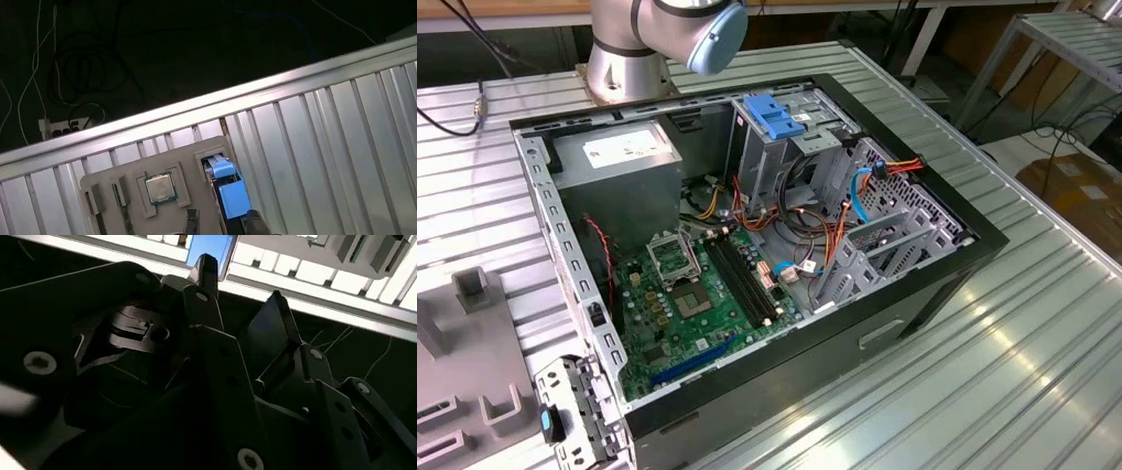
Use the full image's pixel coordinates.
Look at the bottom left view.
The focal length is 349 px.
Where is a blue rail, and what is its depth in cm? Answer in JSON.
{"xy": [210, 244], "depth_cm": 18.9}
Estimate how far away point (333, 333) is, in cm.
140.3
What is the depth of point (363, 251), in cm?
33.7
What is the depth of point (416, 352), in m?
1.428
